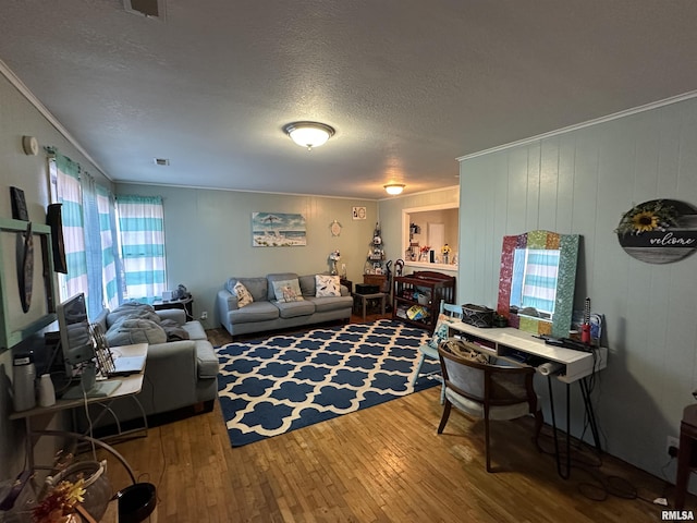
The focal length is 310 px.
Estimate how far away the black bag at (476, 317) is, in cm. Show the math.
Edges: (461, 313), (494, 318)
Physical size: about 29.9 cm
Size in pixels = sqrt((494 - 461)^2 + (318 - 313)^2) = 33 px
Distance from the camera = focal length * physical size / size in pixels = 310 * 29.9 / 33 = 280.9 cm
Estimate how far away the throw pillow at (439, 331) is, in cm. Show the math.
Edges: (448, 315), (434, 349)
Physical size: about 37.1 cm
Size in pixels = sqrt((448 - 434)^2 + (349 - 315)^2) = 37 px
Distance from the camera = focal length * physical size / size in pixels = 310 * 37.1 / 37 = 310.8 cm
